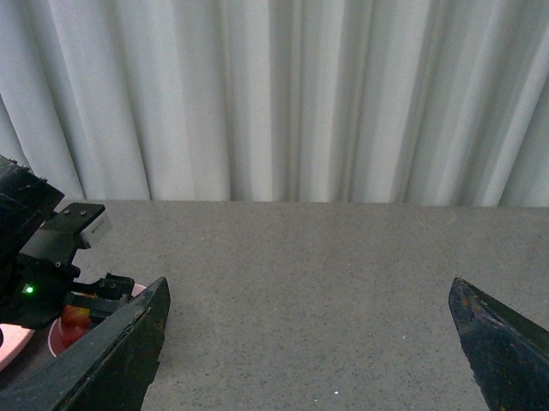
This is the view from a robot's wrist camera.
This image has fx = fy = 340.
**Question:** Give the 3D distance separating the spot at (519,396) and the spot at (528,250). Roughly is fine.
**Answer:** 0.65 m.

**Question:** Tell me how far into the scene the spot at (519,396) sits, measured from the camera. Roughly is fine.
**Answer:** 0.07 m.

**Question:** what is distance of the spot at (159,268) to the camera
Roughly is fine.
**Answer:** 0.54 m.

